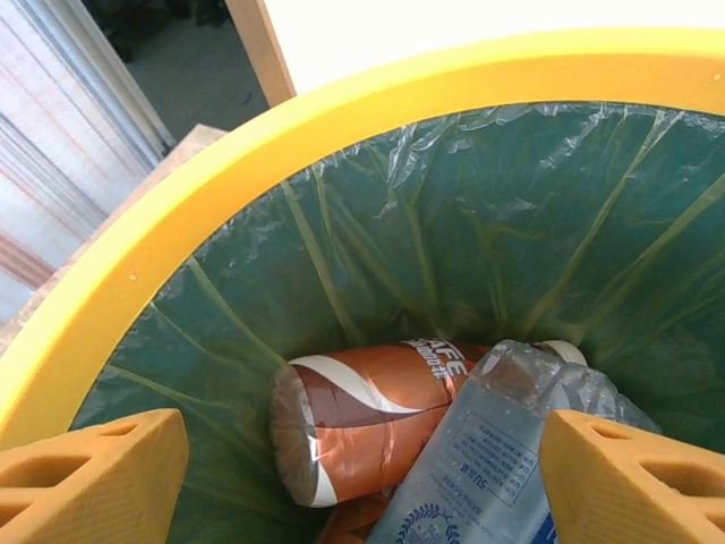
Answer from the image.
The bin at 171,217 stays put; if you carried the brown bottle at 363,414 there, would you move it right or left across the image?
Left.
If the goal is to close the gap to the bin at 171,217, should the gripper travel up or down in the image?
Up.
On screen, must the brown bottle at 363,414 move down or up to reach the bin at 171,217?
Up.
